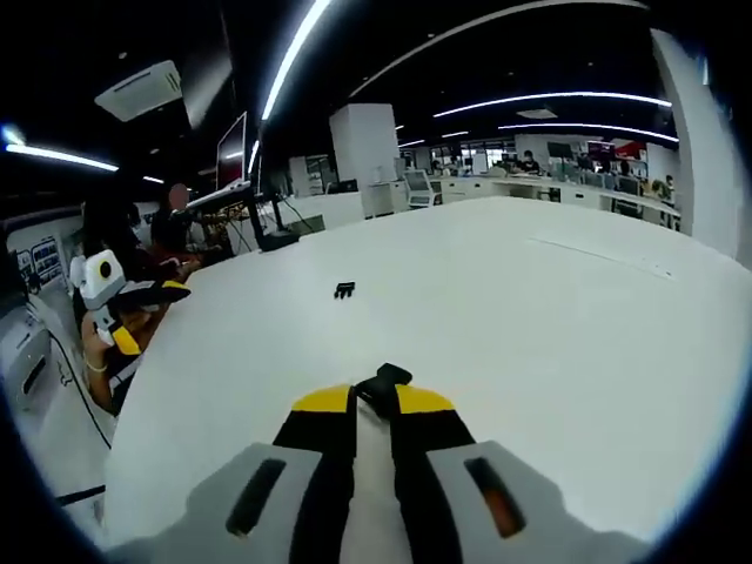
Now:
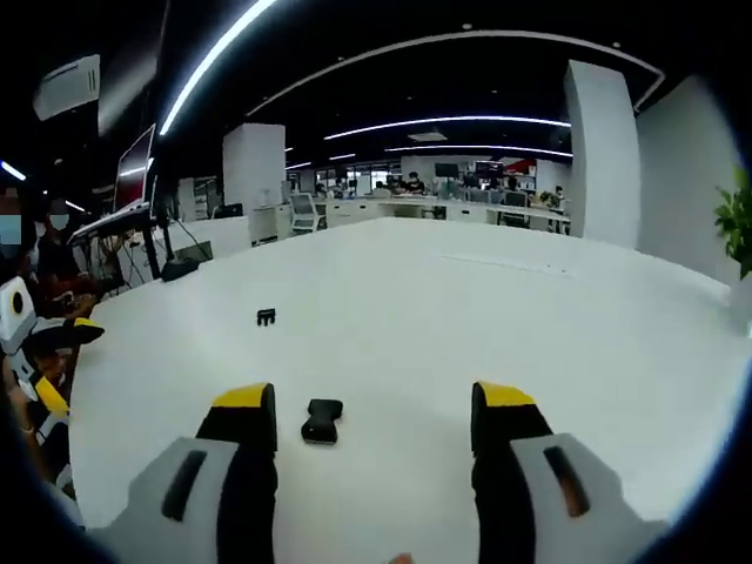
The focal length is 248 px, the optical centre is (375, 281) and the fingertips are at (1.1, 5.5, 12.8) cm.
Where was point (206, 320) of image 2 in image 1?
[289, 289]
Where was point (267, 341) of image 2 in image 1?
[343, 313]
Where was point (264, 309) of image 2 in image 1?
[344, 282]
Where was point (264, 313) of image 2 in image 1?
[344, 286]
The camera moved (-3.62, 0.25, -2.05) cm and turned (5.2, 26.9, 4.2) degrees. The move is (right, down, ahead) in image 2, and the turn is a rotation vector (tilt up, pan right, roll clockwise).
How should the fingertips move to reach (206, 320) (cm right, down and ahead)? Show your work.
In image 1: (289, 289)
Lens distortion: too large to triangulate
Estimated depth ≈ 24.1 cm
Right of the camera ≈ -20.0 cm
Down from the camera ≈ 4.6 cm
From the fingertips = (right, down, depth) - fingertips = (-20.0, 4.6, 24.1) - (1.1, 5.5, 12.8) = (-21.1, -0.9, 11.3) cm
Between the fingers? no
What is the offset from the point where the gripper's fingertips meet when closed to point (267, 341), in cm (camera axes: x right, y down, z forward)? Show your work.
In image 1: (343, 313)
Lens distortion: too large to triangulate
Estimated depth ≈ 20.8 cm
Right of the camera ≈ -9.9 cm
Down from the camera ≈ 5.5 cm
From the fingertips = (right, down, depth) - fingertips = (-9.9, 5.5, 20.8) - (1.1, 5.5, 12.8) = (-11.0, 0.0, 8.0) cm
Between the fingers? no
